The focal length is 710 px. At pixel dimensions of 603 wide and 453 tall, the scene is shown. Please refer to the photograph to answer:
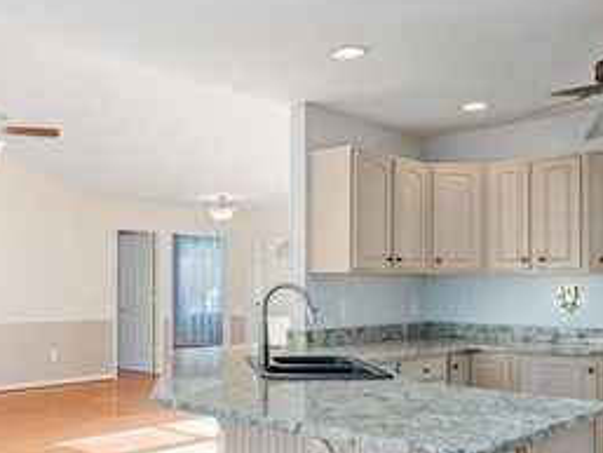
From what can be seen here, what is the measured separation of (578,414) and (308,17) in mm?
1827

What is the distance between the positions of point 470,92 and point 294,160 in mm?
1059

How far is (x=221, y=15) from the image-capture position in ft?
9.71

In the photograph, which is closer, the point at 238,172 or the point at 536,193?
the point at 536,193

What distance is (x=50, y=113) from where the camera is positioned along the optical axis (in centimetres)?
677

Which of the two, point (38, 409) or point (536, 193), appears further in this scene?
point (38, 409)

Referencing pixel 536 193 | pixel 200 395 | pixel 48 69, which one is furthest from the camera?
pixel 48 69

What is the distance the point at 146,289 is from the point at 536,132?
5.65 meters

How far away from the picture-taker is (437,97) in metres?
4.43

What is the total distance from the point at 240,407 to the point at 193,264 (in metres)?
10.7

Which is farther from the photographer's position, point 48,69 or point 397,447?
point 48,69

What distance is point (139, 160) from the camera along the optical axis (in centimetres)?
758

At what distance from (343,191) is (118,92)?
286 cm

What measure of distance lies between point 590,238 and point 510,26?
1894 mm

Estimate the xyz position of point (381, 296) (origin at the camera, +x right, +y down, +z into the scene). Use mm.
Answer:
(525, 511, 5138)

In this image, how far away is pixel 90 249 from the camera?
333 inches

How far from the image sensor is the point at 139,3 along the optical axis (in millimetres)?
2761

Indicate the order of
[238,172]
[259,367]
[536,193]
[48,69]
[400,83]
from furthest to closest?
[238,172]
[48,69]
[536,193]
[400,83]
[259,367]

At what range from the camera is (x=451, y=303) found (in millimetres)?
5557

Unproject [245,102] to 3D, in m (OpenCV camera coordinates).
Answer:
(-0.53, -1.07, 6.33)

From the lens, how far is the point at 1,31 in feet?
17.8

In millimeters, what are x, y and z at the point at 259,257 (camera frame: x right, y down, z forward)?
(-697, 482, 10818)

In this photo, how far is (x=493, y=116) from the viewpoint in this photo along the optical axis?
16.3 ft
